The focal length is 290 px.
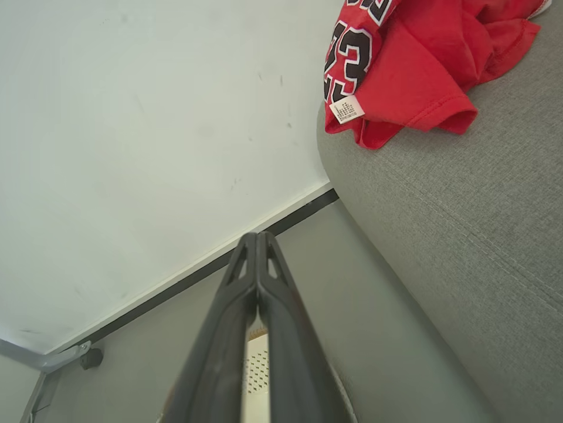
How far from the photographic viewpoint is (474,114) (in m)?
0.234

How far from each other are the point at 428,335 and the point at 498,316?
30.2cm

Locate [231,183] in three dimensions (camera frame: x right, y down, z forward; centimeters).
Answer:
(-11.9, -6.7, 69.1)

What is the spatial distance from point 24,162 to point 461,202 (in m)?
0.775

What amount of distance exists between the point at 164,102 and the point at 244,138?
0.175 m

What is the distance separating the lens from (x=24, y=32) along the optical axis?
0.465m

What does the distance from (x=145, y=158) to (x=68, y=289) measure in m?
0.485

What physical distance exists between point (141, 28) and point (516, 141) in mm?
574

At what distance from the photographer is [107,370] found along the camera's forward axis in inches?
30.42

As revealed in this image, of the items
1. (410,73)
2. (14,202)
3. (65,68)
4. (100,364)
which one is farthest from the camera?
(100,364)

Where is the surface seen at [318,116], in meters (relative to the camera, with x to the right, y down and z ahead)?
(0.064, -0.161, 0.500)

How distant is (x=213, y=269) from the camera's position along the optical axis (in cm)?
81.9

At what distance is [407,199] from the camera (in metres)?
0.284

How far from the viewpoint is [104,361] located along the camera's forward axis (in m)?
0.803

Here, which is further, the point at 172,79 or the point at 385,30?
the point at 172,79

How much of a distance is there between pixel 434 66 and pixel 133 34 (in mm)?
506

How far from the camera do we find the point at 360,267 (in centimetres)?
60.9

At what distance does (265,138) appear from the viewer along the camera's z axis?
647 mm

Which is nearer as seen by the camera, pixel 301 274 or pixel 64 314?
pixel 301 274

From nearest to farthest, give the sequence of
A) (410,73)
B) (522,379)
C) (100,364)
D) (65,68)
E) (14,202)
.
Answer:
1. (522,379)
2. (410,73)
3. (65,68)
4. (14,202)
5. (100,364)

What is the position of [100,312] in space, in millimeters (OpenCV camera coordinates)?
(-565, 315, 832)

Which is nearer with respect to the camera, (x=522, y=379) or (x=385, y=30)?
(x=522, y=379)

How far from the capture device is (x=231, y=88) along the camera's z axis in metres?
0.581
